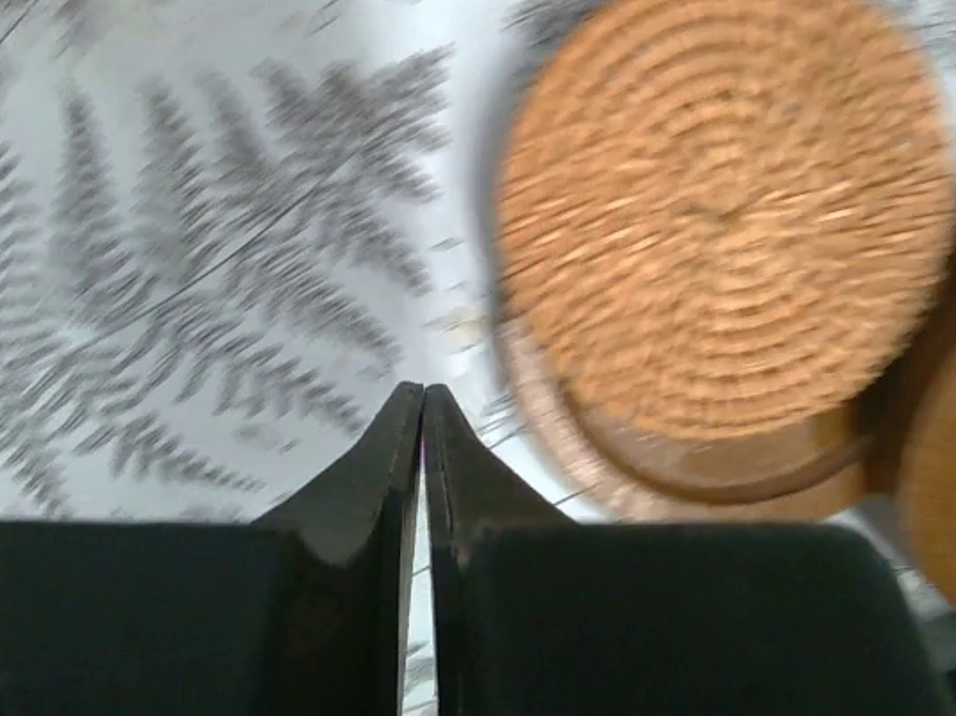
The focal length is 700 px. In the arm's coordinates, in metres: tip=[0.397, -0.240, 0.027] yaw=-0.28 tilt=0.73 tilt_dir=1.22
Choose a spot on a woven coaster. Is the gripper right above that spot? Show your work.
Woven coaster: pixel (726, 195)
Spot straight below the gripper: (416, 379)
Gap right in the image ≈ 0.063 m
Gap up in the image ≈ 0.043 m
Image right, in the arm's axes = (cos(yaw), sin(yaw)) = (cos(-0.28), sin(-0.28)) = (0.961, -0.276)
Image up, in the arm's axes = (-sin(yaw), cos(yaw)) = (0.276, 0.961)
Move = gap right · image right + gap up · image up = 0.063 · (0.961, -0.276) + 0.043 · (0.276, 0.961) = (0.072, 0.024) m
Target = tip + move = (0.397, -0.240) + (0.072, 0.024) = (0.469, -0.216) m
Distance to move = √(0.072² + 0.024²) = 0.076 m
Lined up (within 0.02 m)? 0.076 ≥ 0.02, so no
